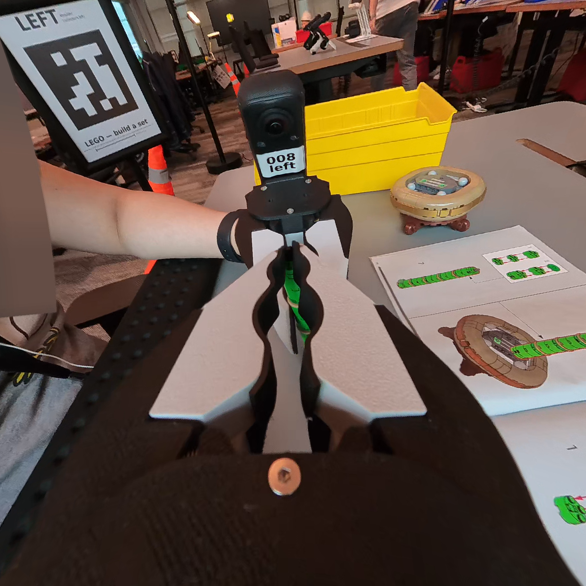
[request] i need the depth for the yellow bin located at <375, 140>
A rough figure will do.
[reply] 0.39 metres
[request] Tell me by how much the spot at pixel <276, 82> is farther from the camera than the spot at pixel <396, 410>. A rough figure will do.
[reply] 0.11 metres
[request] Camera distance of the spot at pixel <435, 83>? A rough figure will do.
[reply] 3.60 metres
